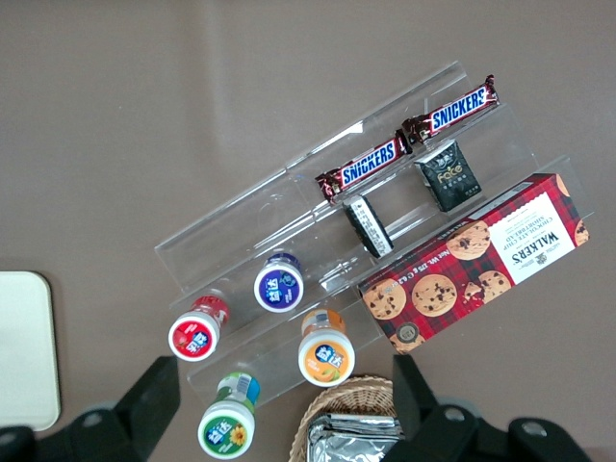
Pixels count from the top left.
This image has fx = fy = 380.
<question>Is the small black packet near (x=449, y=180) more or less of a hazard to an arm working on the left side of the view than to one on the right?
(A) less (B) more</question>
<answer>(A)</answer>
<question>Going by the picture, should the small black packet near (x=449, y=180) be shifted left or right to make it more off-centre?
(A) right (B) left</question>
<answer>(A)</answer>
